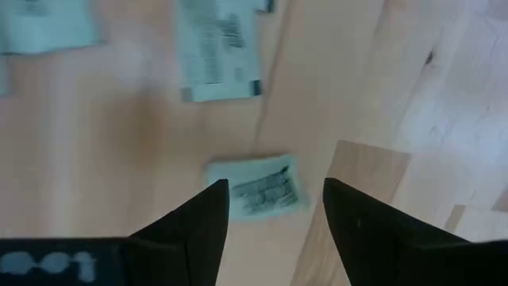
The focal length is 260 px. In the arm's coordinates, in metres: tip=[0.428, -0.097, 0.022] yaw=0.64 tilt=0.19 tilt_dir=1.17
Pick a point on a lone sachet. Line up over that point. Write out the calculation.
Lone sachet: pixel (258, 188)
Where the gripper would land: (268, 172)
Error right in the image ≈ -0.006 m
Error up in the image ≈ -0.008 m
Image right, in the arm's axes = (cos(yaw), sin(yaw)) = (cos(0.64), sin(0.64)) = (0.802, 0.597)
Image up, in the arm's axes = (-sin(yaw), cos(yaw)) = (-0.597, 0.802)
Move = error right × image right + error up × image up = -0.006 × (0.802, 0.597) + (-0.008) × (-0.597, 0.802) = (0.000, -0.010) m
Target = tip + move = (0.428, -0.097) + (0.000, -0.010) = (0.428, -0.107) m
Distance to move = √(0.000² + (-0.010)²) = 0.010 m
Lined up to begin with (within 0.02 m)? 0.010 < 0.02, so yes
